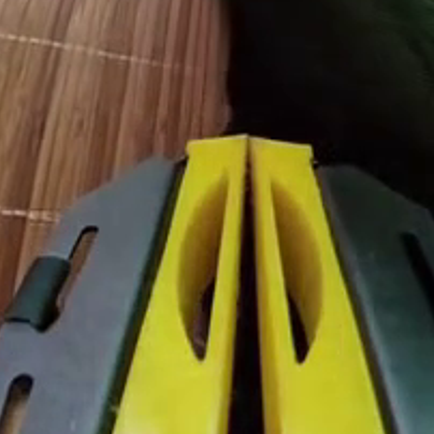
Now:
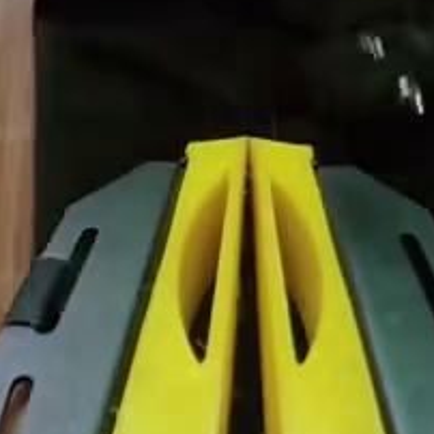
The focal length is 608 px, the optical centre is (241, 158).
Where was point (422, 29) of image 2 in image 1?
out of view
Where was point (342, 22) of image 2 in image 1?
out of view
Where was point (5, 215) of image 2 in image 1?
out of view
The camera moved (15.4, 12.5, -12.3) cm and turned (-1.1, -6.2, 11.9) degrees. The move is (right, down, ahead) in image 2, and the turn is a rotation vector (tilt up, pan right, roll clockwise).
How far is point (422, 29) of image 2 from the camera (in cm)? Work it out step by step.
In image 1: out of view, so can't triangulate
Depth ≈ 35.9 cm
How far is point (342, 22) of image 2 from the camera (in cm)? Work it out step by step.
In image 1: out of view, so can't triangulate
Depth ≈ 35.6 cm
